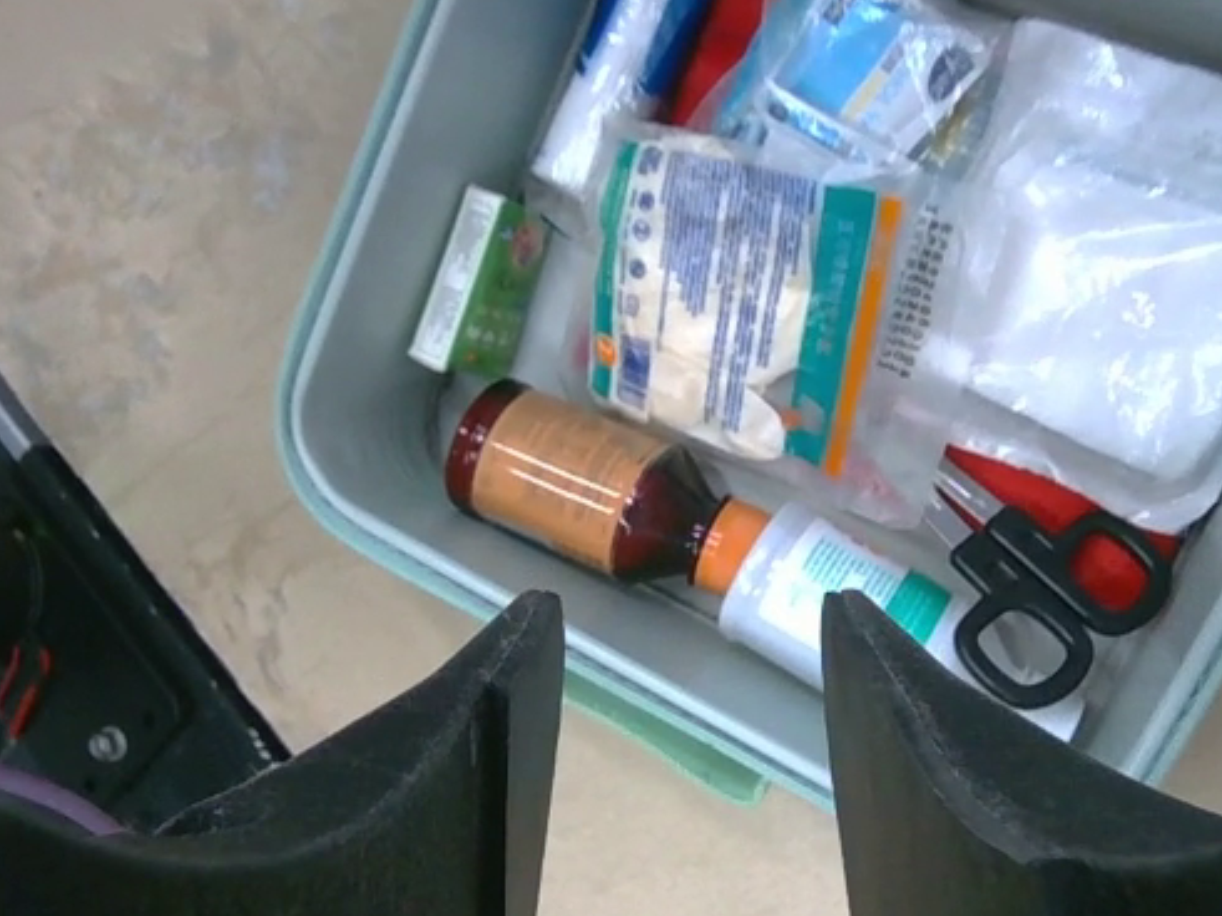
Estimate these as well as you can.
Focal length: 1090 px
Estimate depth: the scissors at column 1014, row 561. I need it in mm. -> 289 mm.
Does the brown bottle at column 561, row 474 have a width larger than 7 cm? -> No.
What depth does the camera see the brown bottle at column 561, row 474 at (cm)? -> 31.7 cm.
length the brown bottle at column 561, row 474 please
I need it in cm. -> 9.4 cm.
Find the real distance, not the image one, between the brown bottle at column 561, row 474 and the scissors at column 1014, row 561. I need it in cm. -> 13.0 cm.
